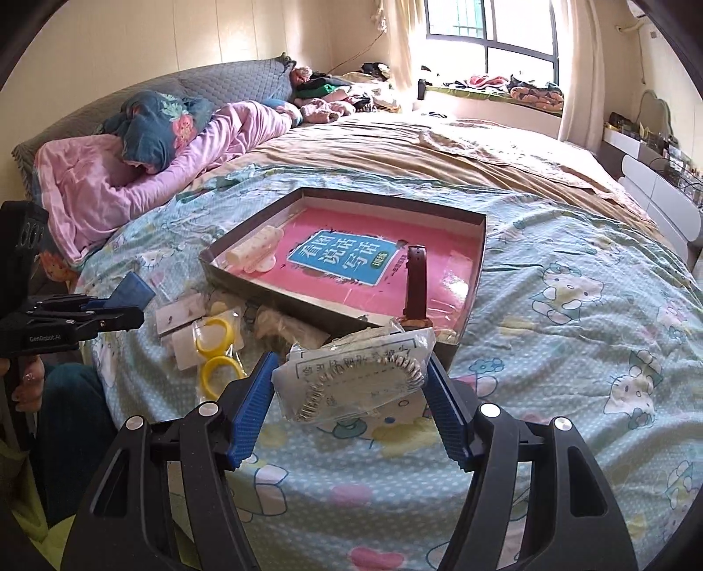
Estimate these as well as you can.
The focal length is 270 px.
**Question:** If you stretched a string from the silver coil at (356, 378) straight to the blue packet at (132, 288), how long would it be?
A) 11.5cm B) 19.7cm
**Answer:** B)

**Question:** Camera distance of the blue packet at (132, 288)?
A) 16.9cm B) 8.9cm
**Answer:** A)

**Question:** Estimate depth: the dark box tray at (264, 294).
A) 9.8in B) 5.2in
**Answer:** A)

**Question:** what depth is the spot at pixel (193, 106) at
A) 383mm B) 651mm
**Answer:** B)

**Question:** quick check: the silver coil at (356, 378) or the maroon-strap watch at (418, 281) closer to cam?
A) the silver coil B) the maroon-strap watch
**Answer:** A)

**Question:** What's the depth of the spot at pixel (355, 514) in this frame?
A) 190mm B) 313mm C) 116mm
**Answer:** C)

